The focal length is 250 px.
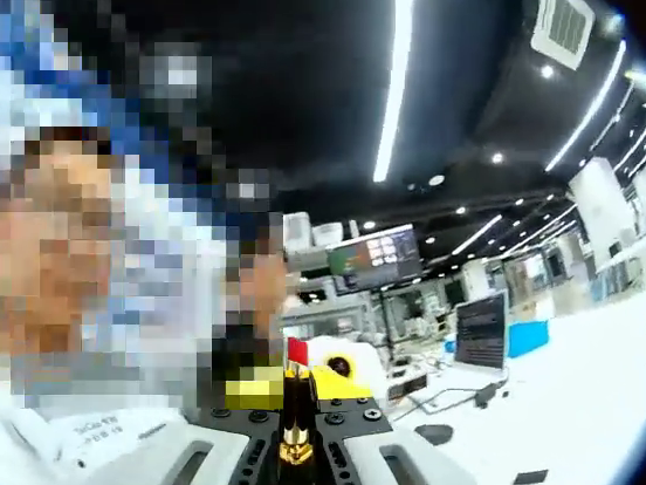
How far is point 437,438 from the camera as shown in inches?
12.77

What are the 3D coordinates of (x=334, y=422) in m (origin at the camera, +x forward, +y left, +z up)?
(0.065, -0.005, -0.058)

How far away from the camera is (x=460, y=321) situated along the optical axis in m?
0.831

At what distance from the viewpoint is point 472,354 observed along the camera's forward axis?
69.0 cm

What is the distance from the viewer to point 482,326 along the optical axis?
2.223 ft

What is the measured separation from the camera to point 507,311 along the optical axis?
1.858 feet

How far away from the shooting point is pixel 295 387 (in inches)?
3.43

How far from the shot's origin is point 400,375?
939 mm

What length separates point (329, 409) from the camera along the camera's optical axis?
73 mm

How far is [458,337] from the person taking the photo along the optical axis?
0.818 m

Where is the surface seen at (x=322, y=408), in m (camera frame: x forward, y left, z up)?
(0.074, -0.001, -0.059)
